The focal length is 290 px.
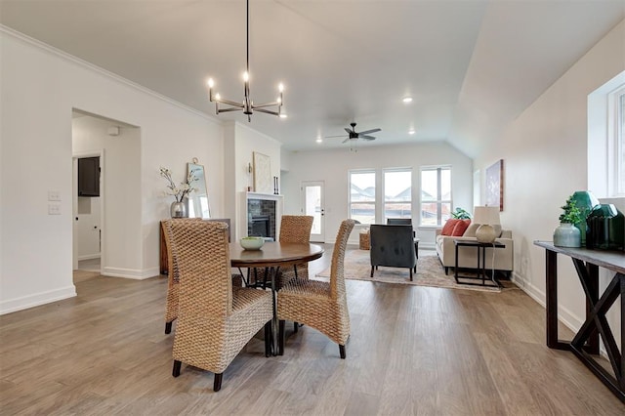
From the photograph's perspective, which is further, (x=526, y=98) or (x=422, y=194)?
(x=422, y=194)

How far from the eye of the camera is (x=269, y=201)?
23.1 ft

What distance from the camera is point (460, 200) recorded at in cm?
756

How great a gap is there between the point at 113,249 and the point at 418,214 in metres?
6.92

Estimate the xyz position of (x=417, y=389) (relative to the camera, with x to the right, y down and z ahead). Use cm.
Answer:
(61, 104, 167)

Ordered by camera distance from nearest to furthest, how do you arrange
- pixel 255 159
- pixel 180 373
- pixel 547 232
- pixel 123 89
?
pixel 180 373 < pixel 547 232 < pixel 123 89 < pixel 255 159

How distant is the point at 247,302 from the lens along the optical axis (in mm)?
1874

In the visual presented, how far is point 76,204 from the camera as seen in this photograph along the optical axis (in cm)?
562

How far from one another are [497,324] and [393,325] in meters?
0.93

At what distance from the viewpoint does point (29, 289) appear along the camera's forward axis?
10.1 ft

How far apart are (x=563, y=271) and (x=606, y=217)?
986 millimetres

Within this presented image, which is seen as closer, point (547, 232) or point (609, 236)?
point (609, 236)

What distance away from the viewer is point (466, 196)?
297 inches

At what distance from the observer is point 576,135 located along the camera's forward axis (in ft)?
7.98

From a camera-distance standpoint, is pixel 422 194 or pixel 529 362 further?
pixel 422 194

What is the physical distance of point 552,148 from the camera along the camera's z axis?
2885 millimetres

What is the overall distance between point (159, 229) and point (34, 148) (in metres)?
1.84

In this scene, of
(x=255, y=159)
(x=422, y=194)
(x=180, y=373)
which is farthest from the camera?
(x=422, y=194)

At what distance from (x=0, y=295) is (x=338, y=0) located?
420 centimetres

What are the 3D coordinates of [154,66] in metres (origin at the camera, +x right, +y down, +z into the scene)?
(-1.96, -1.76, 3.61)

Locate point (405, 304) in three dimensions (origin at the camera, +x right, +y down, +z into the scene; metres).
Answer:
(1.02, 1.05, 3.16)

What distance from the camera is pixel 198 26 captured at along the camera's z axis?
2791mm

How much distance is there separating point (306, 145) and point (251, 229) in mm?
3049
